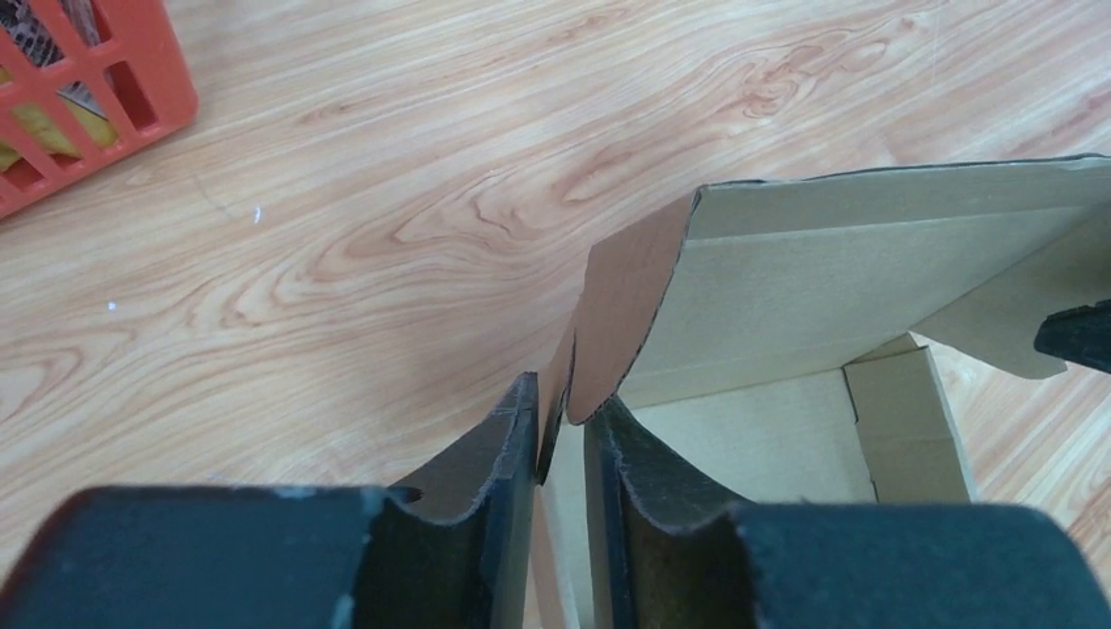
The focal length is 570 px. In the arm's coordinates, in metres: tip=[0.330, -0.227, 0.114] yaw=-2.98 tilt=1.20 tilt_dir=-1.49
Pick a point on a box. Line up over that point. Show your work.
Box: pixel (839, 262)
Going straight down, the gripper lands at: (560, 386)
Error right in the image: about 0.071 m
Error up in the image: about 0.033 m
Image right, in the arm's axes = (cos(yaw), sin(yaw)) = (cos(-2.98), sin(-2.98)) = (-0.987, -0.161)
Image up, in the arm's axes = (-sin(yaw), cos(yaw)) = (0.161, -0.987)
Move = error right * image right + error up * image up = 0.071 * (-0.987, -0.161) + 0.033 * (0.161, -0.987) = (-0.065, -0.044) m
Goal = tip + move = (0.330, -0.227) + (-0.065, -0.044) = (0.265, -0.271) m
Length of the move = sqrt((-0.065)^2 + (-0.044)^2) = 0.078 m
Lined up already (within 0.02 m)? 0.078 >= 0.02, so no
